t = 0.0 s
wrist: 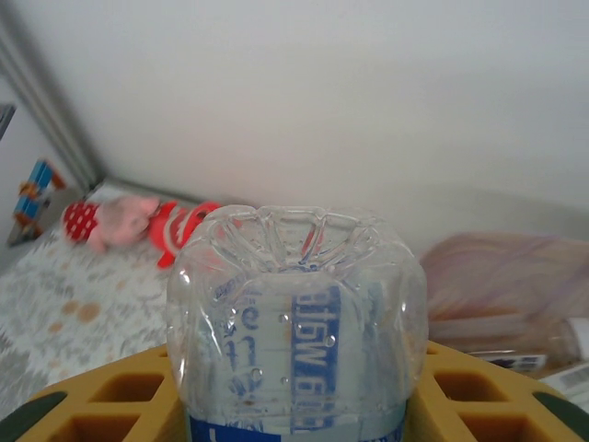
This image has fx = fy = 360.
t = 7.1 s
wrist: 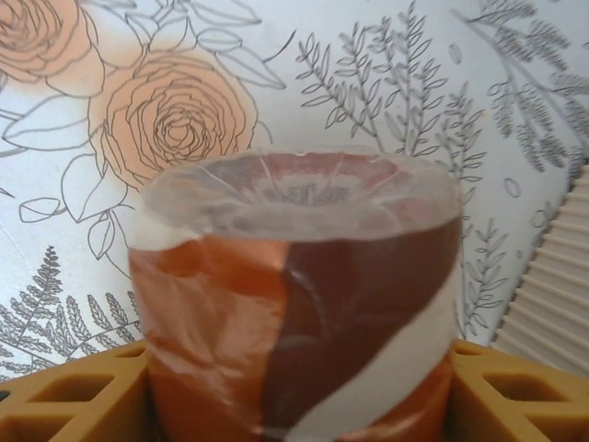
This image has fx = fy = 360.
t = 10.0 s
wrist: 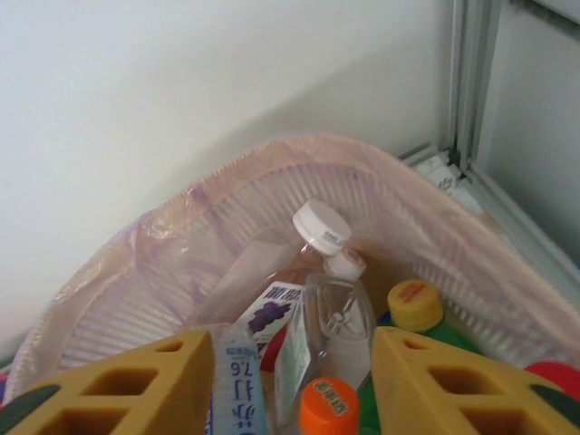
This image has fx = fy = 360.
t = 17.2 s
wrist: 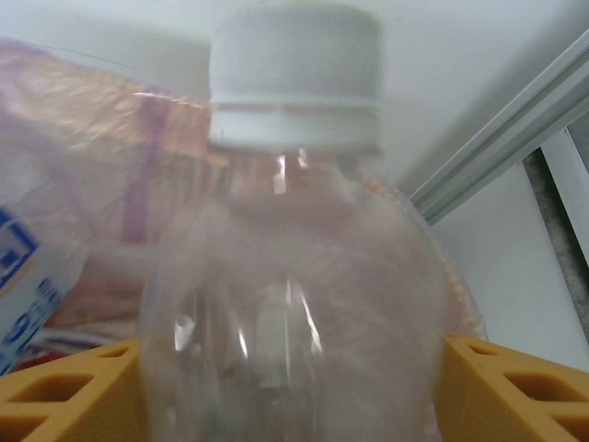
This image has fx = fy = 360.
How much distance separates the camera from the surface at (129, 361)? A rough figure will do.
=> about 8 cm
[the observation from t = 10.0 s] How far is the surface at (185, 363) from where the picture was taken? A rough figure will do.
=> about 7 cm
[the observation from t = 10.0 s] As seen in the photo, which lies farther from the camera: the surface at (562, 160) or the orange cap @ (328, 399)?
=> the surface at (562, 160)
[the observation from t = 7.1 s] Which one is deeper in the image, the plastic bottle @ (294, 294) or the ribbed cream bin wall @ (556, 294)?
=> the ribbed cream bin wall
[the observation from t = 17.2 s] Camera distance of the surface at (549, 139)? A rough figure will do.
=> about 33 cm
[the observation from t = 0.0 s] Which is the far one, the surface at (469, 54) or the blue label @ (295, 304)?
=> the surface at (469, 54)
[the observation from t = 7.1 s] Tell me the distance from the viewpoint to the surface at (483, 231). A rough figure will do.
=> about 12 cm
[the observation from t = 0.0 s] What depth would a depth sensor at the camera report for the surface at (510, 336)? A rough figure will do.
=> about 35 cm
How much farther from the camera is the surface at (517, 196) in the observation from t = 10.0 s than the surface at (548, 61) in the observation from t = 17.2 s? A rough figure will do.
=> 25 cm
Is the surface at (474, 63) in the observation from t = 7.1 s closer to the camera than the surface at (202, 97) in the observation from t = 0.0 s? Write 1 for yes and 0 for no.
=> 1
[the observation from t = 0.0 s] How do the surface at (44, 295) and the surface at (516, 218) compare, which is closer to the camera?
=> the surface at (516, 218)
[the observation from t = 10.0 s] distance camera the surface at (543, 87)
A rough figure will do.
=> about 41 cm
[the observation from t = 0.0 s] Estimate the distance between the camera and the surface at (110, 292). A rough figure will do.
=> about 66 cm
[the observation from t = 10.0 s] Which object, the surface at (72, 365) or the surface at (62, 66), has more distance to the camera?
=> the surface at (62, 66)
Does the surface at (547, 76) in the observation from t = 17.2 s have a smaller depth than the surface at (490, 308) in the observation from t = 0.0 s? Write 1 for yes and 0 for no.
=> 1
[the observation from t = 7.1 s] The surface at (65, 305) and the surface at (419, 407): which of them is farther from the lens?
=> the surface at (65, 305)
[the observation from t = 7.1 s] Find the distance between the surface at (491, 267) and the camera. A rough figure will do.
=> about 12 cm
